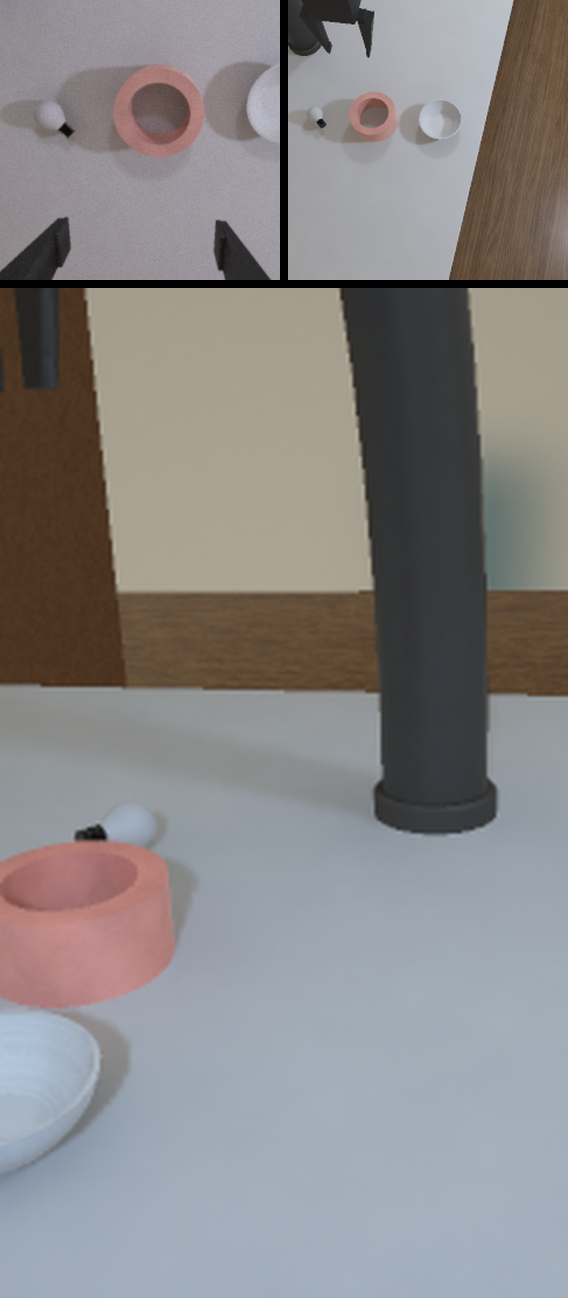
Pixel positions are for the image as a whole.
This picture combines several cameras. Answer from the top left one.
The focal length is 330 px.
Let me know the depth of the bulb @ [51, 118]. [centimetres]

approx. 41.7 centimetres

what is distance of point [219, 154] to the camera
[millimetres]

approx. 448 millimetres

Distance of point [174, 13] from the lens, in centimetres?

approx. 39.8 centimetres

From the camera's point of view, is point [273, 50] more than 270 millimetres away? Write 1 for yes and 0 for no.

1

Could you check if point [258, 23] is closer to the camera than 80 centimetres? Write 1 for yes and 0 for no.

1

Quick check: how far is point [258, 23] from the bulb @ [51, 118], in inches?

approx. 11.0 inches

